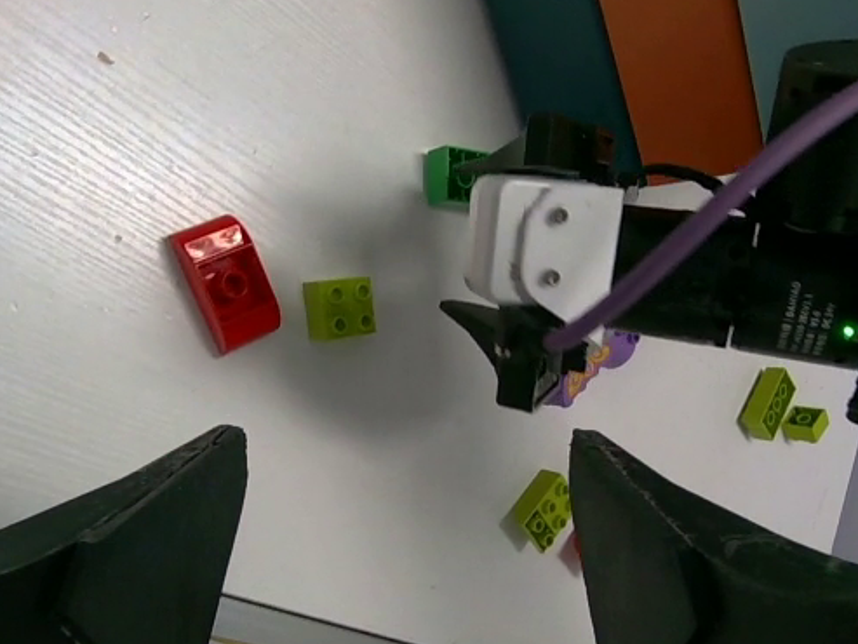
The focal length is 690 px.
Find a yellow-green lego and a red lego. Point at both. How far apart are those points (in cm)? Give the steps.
Yellow-green lego: at (340, 303), depth ≈ 36.0 cm
Red lego: at (216, 251), depth ≈ 32.2 cm
Offset in the image plane ≈ 5.8 cm
Depth offset = 36.0 − 32.2 = 3.8 cm
Straight-line distance = √(offset in the image plane² + depth offset²) = √(5.8² + 3.8²) = 6.9 cm
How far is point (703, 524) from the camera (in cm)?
9.0
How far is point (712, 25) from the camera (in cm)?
33.0
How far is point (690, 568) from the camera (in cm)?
7.9
